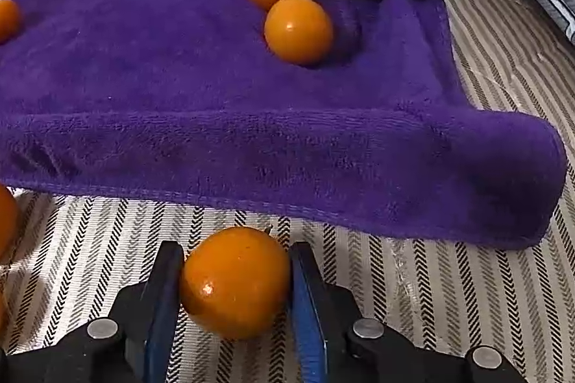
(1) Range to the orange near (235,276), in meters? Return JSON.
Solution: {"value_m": 0.101}
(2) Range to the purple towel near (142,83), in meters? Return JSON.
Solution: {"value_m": 0.196}
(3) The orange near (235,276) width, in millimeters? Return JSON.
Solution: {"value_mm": 29}
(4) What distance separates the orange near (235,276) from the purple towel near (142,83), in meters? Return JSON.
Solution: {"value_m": 0.125}
